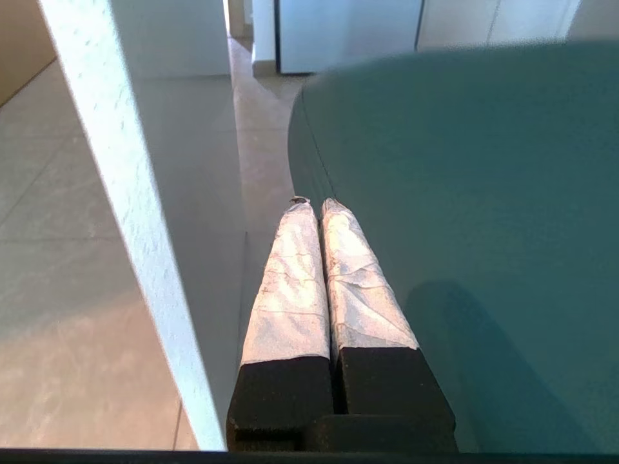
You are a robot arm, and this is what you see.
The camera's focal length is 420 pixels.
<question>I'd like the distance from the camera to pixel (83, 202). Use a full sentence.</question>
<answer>The depth of pixel (83, 202) is 123.4 cm.</answer>
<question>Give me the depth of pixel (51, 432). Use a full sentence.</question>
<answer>Measured from the camera, pixel (51, 432) is 70.8 cm away.</answer>
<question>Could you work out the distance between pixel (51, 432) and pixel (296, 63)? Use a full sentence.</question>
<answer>Pixel (51, 432) and pixel (296, 63) are 171.0 cm apart.</answer>
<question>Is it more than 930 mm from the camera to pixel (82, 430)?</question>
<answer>no</answer>
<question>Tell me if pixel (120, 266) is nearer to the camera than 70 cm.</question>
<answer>no</answer>
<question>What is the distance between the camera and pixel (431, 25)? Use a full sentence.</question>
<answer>From where the picture was taken, pixel (431, 25) is about 195.8 cm away.</answer>
